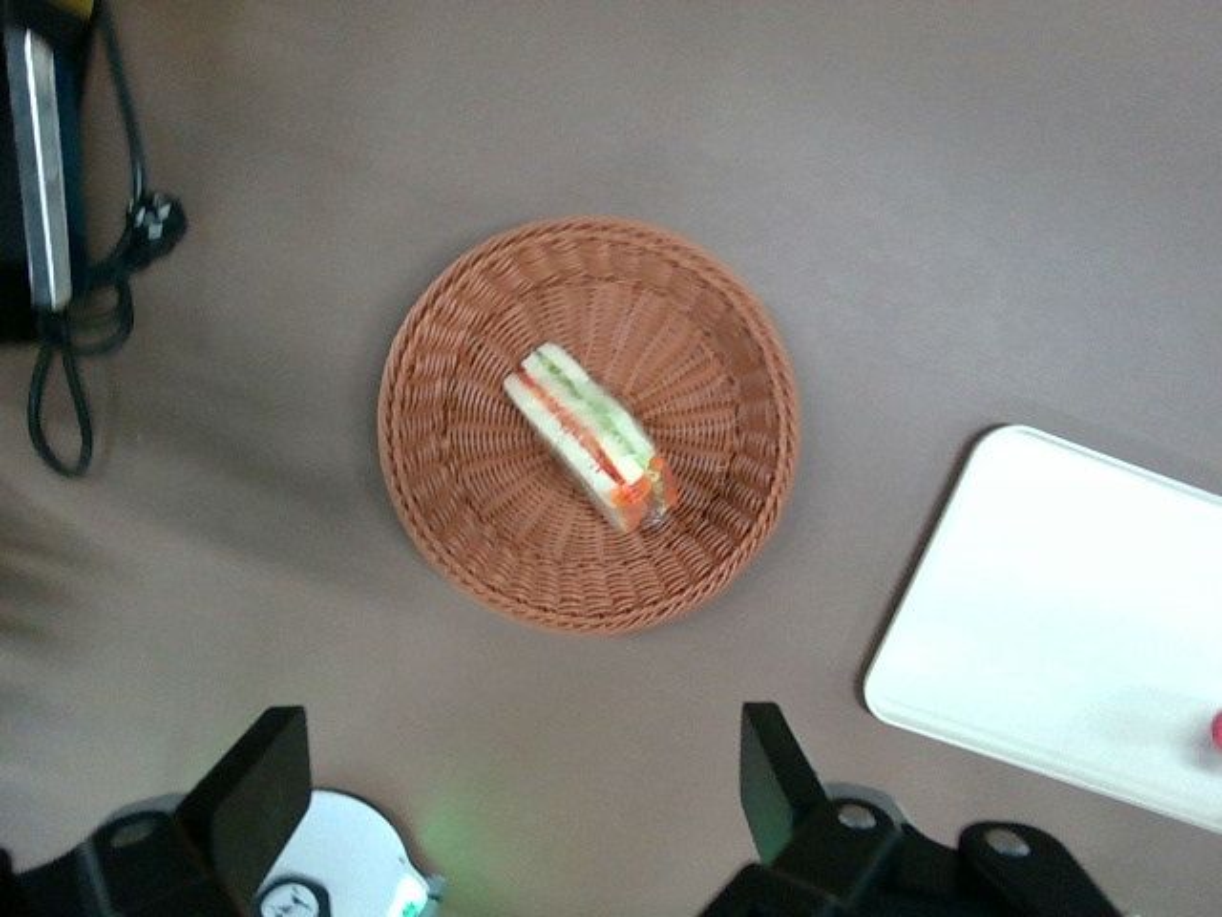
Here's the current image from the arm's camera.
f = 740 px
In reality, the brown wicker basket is 28.9 centimetres wide.
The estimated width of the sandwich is 5.3 centimetres.
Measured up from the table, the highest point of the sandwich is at 13.4 centimetres.
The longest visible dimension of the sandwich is 14.8 centimetres.
